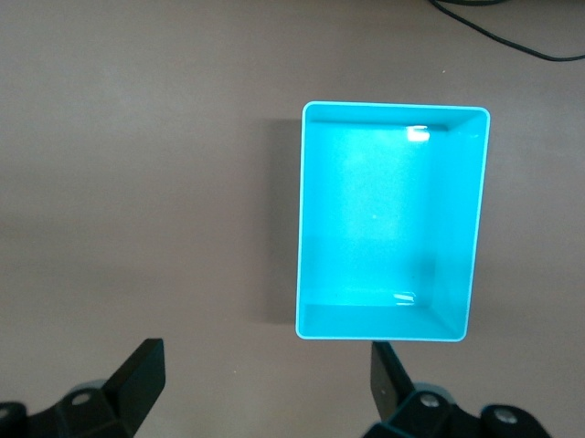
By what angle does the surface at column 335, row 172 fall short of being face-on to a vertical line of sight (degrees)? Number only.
0
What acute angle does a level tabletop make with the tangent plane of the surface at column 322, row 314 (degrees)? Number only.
88
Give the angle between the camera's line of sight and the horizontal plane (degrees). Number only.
80
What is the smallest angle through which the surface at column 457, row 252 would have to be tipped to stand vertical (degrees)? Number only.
6
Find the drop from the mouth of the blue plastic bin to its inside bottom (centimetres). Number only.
10
